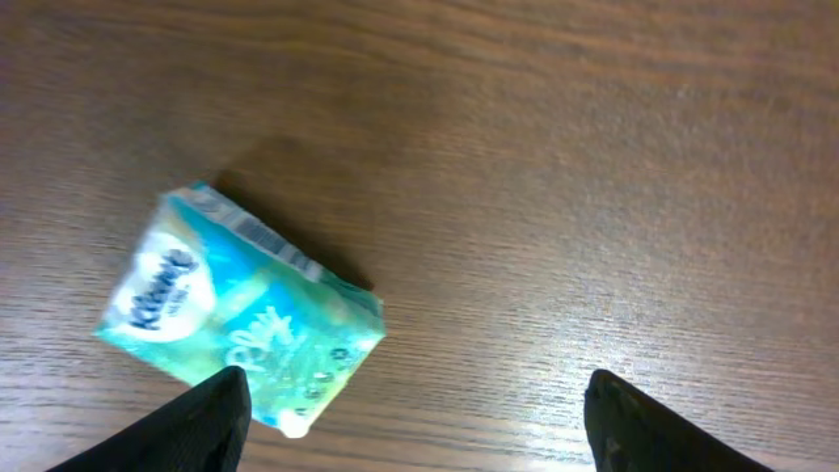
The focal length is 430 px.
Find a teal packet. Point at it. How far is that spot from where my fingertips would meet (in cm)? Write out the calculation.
Where the fingertips would meet: pixel (414, 390), depth ≈ 9.5 cm
Teal packet: pixel (226, 300), depth ≈ 11.8 cm
Ahead = object depth - fingertip depth = 11.8 - 9.5 = 2.3 cm
Right of the fingertips ≈ -5.2 cm
Down from the fingertips ≈ -1.6 cm
Total distance = √(ahead² + right² + down²) = √(2.3² + (-5.2)² + (-1.6)²) = 5.9 cm
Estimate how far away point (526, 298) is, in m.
0.160
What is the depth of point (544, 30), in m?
0.135
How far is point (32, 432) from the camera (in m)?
0.168
